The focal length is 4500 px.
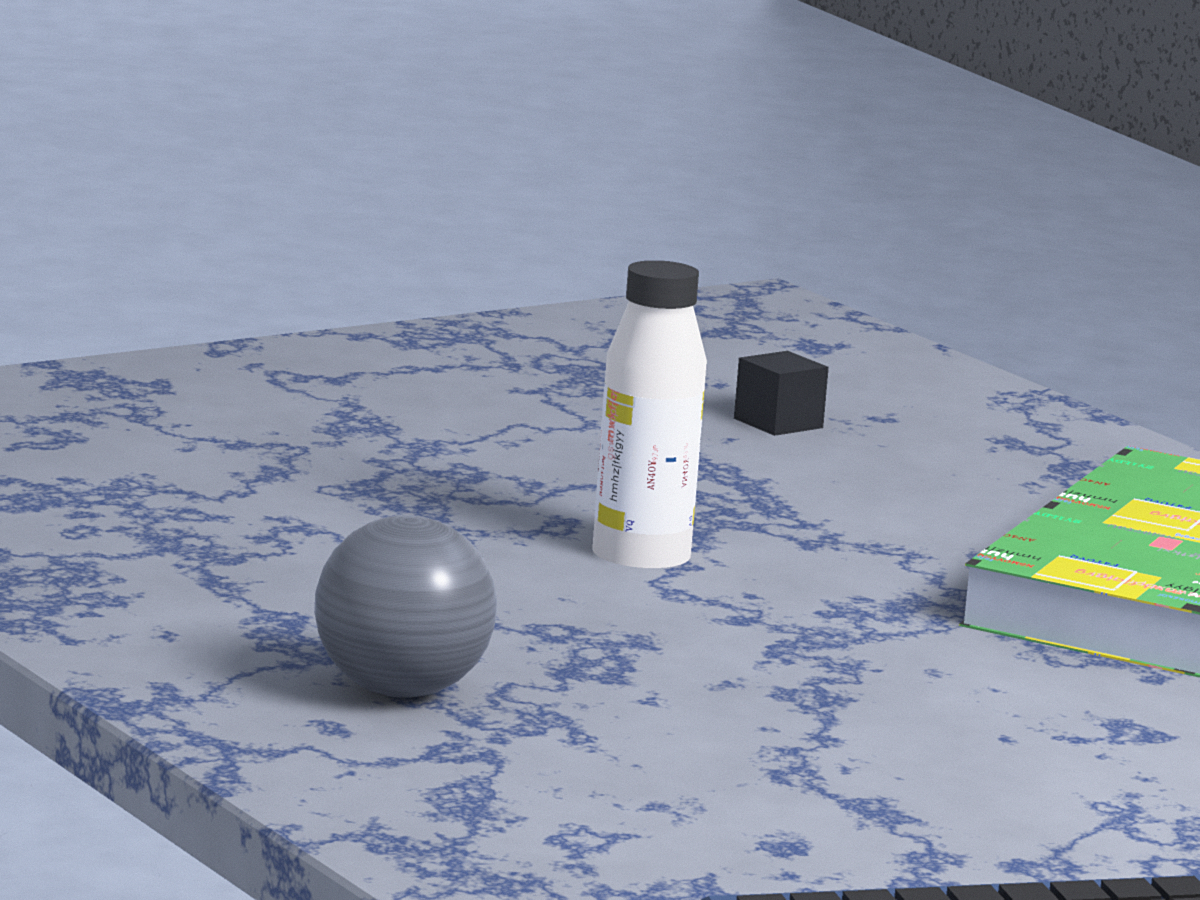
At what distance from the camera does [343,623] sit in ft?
5.597

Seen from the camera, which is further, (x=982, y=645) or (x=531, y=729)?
(x=982, y=645)

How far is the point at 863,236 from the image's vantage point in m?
5.402

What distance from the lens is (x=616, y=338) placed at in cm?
189.8

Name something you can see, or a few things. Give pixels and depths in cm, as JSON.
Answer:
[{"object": "ball", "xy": [405, 606], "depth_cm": 169.7}, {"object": "cube", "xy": [781, 393], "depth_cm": 210.8}]

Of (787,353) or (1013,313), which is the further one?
(1013,313)

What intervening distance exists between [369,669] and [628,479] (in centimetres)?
22.7

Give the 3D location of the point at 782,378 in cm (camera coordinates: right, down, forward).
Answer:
(8.5, -3.3, 210.5)

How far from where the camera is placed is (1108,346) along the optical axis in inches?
196.74

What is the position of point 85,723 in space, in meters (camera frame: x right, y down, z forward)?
(-0.194, 0.103, 1.699)

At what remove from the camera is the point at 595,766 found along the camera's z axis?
5.513 feet

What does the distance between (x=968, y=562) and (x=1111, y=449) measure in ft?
0.950

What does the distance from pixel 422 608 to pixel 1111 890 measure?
297 millimetres

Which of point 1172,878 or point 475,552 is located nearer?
point 1172,878

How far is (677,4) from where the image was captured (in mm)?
6692

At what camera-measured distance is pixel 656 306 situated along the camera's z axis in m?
1.883

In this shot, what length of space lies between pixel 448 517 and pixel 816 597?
174 millimetres

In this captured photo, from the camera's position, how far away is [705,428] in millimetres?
2116
